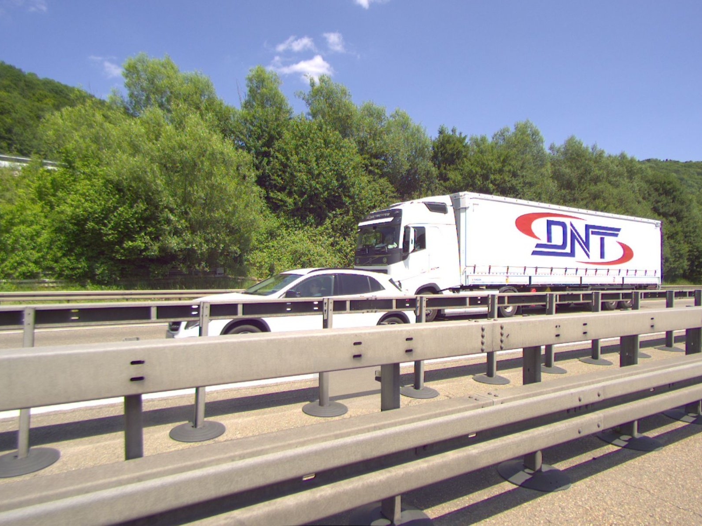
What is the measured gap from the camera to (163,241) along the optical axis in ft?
63.9

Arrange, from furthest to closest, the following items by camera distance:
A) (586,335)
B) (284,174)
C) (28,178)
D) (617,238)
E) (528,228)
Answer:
1. (284,174)
2. (28,178)
3. (617,238)
4. (528,228)
5. (586,335)

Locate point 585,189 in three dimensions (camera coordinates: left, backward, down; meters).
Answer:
(-27.90, -52.46, -8.39)

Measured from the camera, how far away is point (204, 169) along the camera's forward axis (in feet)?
65.2

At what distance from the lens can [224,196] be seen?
23703 mm

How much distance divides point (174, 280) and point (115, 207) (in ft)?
14.9

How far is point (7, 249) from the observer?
17998 millimetres

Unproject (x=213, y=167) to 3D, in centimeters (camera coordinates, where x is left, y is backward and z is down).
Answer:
(653, -2032, -435)

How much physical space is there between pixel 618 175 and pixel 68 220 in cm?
5330

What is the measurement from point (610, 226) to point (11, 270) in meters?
26.0

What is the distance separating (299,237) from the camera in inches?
1125

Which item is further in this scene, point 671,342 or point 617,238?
point 617,238

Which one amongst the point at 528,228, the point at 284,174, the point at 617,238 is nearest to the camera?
the point at 528,228

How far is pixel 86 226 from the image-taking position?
60.9 ft

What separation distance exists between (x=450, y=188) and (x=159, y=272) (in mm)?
27089

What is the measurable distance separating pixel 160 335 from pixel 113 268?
40.8ft

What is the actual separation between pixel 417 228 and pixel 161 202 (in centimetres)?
1255

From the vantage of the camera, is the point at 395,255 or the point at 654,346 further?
the point at 395,255

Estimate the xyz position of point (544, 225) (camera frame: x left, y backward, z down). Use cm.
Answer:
(-739, -1677, -136)

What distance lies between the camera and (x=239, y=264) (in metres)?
24.6

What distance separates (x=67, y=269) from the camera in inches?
743

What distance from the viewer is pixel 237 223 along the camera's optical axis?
70.8ft

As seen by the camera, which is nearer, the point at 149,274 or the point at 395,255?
the point at 395,255
